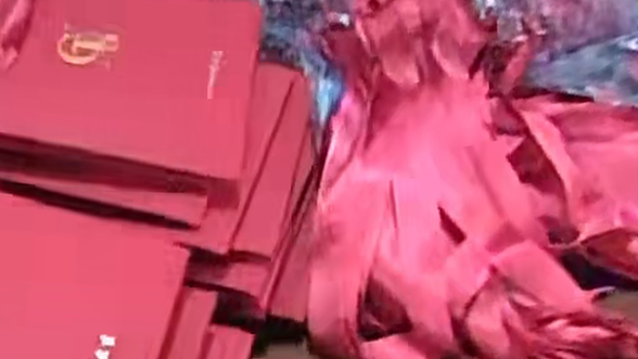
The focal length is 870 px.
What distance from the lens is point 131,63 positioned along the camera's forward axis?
44.7 cm

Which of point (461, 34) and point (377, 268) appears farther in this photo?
point (461, 34)

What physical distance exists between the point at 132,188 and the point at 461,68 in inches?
7.61

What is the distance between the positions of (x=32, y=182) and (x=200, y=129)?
0.289 ft

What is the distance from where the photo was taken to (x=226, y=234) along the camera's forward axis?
418 millimetres

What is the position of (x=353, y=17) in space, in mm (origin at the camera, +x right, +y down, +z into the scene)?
(21, -101, 545)

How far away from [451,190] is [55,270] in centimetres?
20.1

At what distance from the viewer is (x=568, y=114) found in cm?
50.6

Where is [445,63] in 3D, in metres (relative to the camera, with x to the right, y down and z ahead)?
(0.069, -0.064, 0.482)

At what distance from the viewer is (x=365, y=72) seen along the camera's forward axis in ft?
1.766

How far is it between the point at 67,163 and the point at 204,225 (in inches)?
2.80

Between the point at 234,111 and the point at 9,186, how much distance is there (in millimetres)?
121

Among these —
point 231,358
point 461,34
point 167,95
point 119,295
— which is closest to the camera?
point 119,295

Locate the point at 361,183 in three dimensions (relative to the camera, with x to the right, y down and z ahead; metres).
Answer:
(0.022, 0.002, 0.453)

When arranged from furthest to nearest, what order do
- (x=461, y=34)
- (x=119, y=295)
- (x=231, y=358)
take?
1. (x=461, y=34)
2. (x=231, y=358)
3. (x=119, y=295)

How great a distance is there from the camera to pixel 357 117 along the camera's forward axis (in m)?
0.472

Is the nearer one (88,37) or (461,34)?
(88,37)

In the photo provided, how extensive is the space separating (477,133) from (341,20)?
0.412 ft

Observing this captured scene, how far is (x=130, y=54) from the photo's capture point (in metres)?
0.450

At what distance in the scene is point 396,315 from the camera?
43.9 cm

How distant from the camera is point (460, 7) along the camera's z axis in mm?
506

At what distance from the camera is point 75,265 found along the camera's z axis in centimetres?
35.4

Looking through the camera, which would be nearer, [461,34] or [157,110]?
[157,110]
